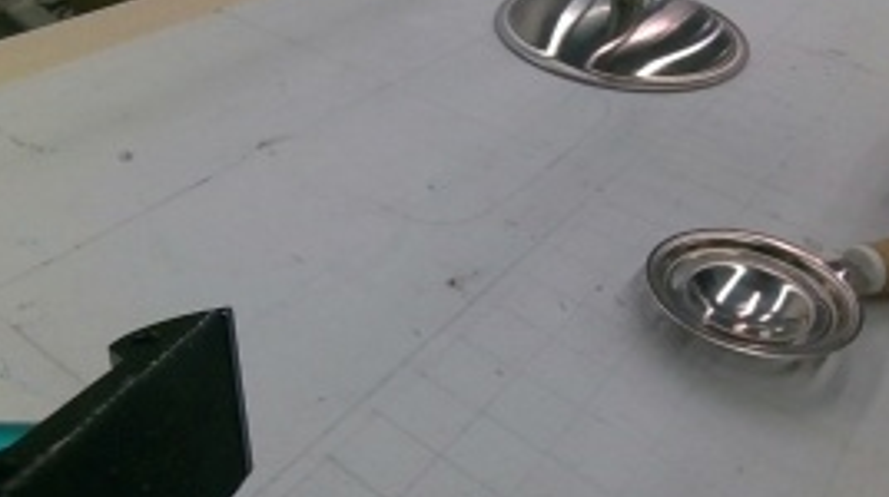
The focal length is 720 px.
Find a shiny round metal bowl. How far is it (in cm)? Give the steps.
Position in the image: (744, 289)
Edge pixels: (649, 273), (860, 316)
Apparent size = sqrt((860 - 649)^2 + (316 - 273)^2) = 215 px
Real size ≈ 7.3 cm
Distance = focal length * real size / apparent size = 720 * 7.3 / 215 = 24.4 cm
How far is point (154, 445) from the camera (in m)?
0.074
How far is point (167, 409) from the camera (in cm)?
7.6
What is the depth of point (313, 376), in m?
0.219
